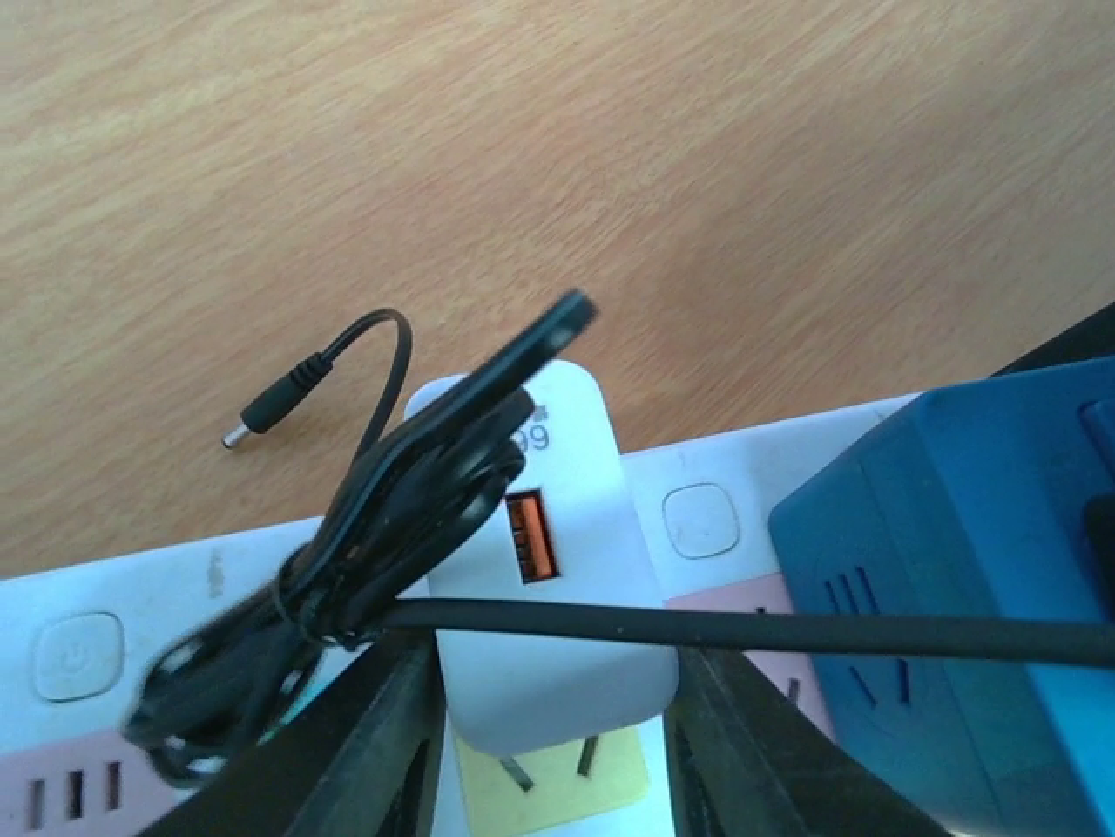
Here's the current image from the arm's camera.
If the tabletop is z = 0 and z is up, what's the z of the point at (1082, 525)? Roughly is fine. Approx. 90 millimetres.
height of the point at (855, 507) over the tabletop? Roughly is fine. Approx. 67 millimetres.
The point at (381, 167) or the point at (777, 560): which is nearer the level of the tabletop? The point at (381, 167).
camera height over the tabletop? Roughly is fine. Approx. 171 millimetres.
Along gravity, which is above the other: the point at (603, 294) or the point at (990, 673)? The point at (990, 673).
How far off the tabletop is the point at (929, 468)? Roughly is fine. Approx. 87 millimetres.
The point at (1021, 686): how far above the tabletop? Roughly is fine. Approx. 87 millimetres.
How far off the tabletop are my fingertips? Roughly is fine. Approx. 70 millimetres.
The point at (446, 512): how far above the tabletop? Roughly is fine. Approx. 95 millimetres.
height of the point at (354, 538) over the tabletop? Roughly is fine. Approx. 95 millimetres.
